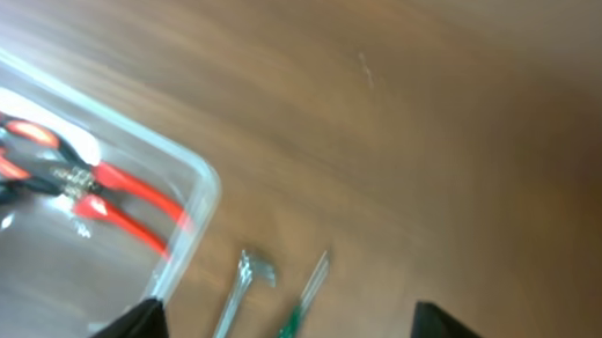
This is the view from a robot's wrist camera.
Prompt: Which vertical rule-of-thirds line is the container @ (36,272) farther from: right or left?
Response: right

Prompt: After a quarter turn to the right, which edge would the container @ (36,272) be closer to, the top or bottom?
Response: top

